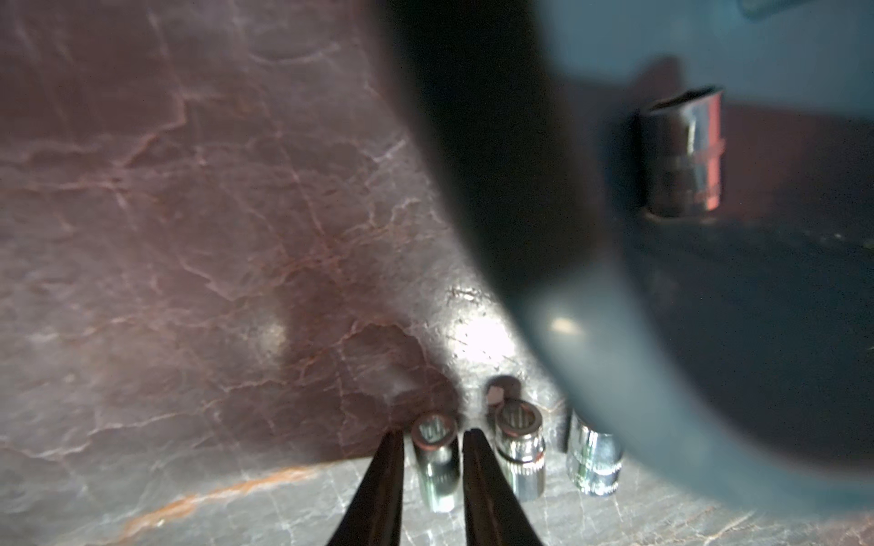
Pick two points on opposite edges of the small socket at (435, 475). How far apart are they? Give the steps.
True size ≈ 3.1 cm
Edges: (433, 413), (437, 512)
Size in pixels = √((437 − 433)² + (512 − 413)²) = 99 px
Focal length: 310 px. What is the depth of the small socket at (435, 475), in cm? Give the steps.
Distance from the camera = focal length × true size ÷ size in pixels = 310 × 3.1 ÷ 99 = 9.7 cm
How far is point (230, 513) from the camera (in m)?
0.10
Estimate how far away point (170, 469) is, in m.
0.09
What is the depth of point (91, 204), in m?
0.07
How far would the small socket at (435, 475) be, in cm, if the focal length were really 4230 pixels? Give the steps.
Distance from the camera = focal length × true size ÷ size in pixels = 4230 × 3.1 ÷ 99 = 132.5 cm
